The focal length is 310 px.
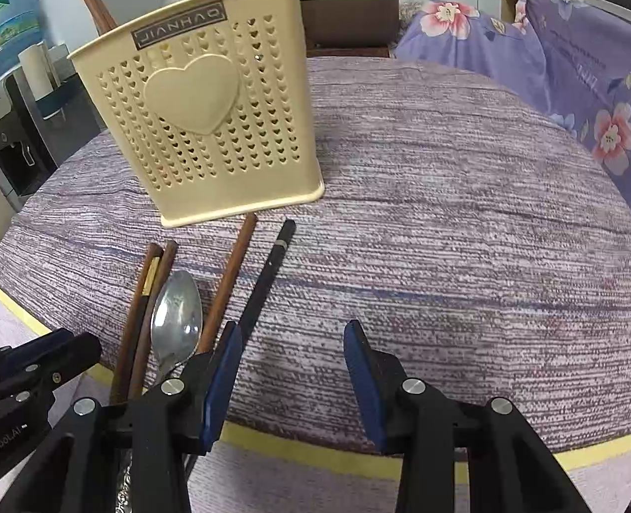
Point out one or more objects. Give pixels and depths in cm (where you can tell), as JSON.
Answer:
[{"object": "black chopstick", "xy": [266, 272], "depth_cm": 18.0}, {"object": "floral purple cloth", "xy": [590, 93]}]

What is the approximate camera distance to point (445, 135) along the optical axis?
264 millimetres

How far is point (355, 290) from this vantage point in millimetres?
170

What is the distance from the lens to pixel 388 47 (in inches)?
21.84

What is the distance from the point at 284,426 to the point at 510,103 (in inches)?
16.64

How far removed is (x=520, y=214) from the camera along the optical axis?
0.188 meters

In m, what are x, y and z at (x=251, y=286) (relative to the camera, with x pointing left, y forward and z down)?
(0.038, 0.179, 0.018)

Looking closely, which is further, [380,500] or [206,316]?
[206,316]

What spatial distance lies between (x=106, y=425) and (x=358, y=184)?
0.217 meters

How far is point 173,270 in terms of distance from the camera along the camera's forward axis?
0.634 feet

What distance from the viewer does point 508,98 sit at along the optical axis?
310 mm

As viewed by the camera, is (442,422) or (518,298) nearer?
(442,422)

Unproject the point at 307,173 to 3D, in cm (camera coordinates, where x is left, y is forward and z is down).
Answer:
(0.5, 20.6, -5.7)

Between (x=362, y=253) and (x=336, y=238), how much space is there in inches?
0.81

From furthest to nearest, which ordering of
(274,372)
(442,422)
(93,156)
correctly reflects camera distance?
(93,156) > (274,372) > (442,422)

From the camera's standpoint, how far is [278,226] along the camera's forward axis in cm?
20.9

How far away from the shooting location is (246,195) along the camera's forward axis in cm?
21.3

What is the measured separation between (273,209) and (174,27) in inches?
5.62
